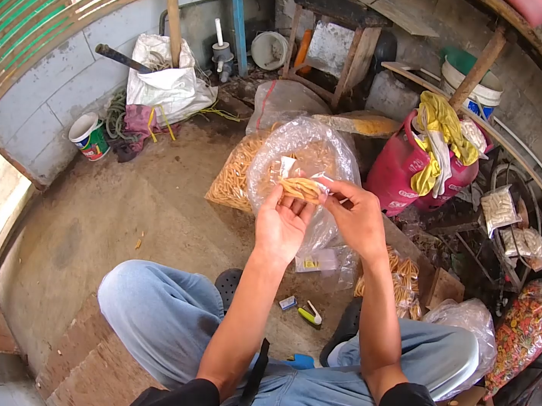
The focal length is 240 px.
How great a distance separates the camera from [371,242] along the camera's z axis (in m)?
0.293

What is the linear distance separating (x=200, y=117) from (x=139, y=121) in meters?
0.302

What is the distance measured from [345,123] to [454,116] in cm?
37.6

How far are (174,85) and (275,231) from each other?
2.720 feet

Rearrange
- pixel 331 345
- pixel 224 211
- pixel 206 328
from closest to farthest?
pixel 206 328 → pixel 331 345 → pixel 224 211

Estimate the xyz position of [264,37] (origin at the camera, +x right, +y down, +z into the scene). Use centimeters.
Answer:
(-3.2, -106.3, 122.0)

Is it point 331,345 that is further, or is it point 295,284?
point 295,284

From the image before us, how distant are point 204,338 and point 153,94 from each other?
1.001 m

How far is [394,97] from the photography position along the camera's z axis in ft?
3.094

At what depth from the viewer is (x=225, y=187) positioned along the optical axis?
0.773m

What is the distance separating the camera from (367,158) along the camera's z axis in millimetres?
939

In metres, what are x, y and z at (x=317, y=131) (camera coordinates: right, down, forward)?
(0.133, -0.205, 0.637)

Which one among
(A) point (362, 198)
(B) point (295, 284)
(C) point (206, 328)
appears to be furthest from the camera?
(B) point (295, 284)

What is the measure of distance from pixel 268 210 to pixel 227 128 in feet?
2.694

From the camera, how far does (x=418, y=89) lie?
85.2 centimetres

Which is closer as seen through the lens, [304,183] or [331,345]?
[304,183]

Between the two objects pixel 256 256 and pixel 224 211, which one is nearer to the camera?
pixel 256 256

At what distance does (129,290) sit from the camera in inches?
10.26

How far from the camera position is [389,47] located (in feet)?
2.897

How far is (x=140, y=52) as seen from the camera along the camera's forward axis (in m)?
0.728

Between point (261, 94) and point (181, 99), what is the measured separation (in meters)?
0.366

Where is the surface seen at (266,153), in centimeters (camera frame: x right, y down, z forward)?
(-1.2, -12.9, 61.0)

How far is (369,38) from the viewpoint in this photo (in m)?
0.745
